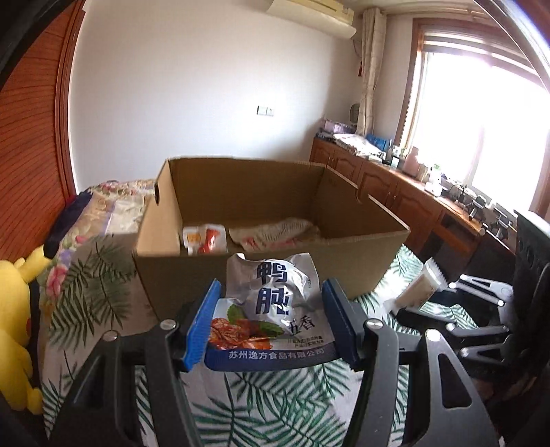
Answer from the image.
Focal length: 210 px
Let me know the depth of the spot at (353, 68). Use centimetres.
172.4 cm.

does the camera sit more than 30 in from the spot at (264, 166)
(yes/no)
No

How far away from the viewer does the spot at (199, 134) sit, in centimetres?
169.9 cm from the camera.

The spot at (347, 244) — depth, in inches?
7.5 in from the camera.

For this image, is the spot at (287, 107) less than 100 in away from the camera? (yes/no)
Yes

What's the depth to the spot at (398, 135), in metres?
1.544 m.

